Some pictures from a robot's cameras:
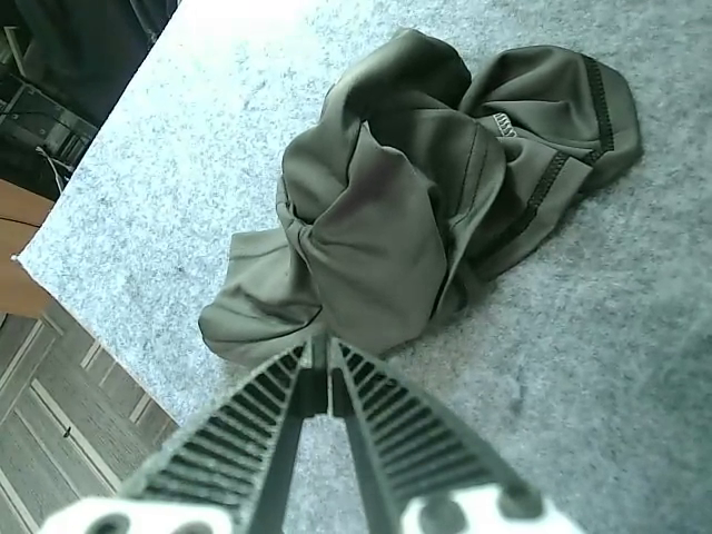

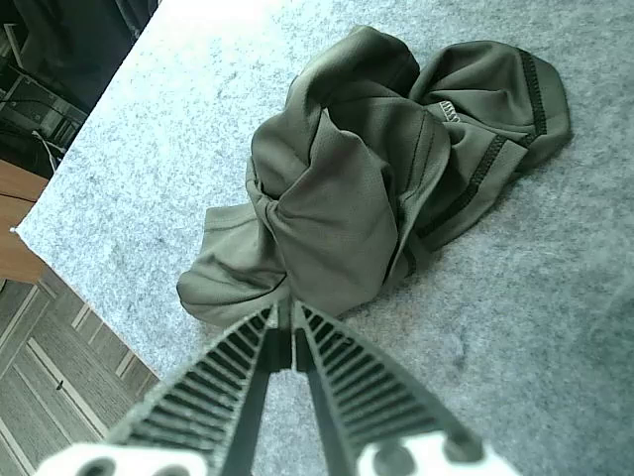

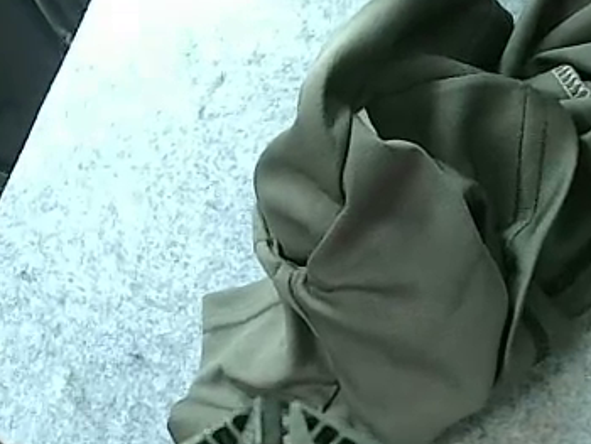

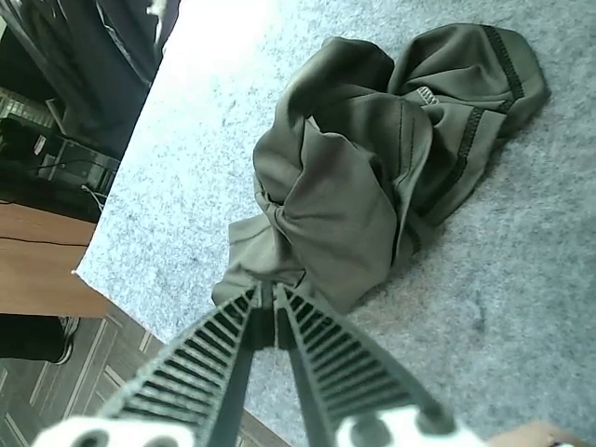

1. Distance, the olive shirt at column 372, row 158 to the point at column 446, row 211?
6.5 centimeters.
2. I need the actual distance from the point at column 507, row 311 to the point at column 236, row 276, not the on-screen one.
18.7 centimeters.
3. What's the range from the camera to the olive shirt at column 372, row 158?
23.5 centimeters.
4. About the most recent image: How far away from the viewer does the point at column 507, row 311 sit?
23.5 centimeters.
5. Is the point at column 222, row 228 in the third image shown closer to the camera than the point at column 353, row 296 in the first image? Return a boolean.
False
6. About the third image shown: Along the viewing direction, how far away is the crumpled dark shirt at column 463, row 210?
23.0 centimeters.
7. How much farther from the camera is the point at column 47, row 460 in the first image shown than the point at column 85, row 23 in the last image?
66.3 centimeters.
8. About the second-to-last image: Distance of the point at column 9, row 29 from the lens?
72.9 centimeters.
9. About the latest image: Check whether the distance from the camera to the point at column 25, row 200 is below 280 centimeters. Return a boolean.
True
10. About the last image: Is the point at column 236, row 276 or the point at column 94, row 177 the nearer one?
The point at column 236, row 276.
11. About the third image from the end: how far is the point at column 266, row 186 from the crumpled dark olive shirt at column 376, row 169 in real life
6.4 centimeters.
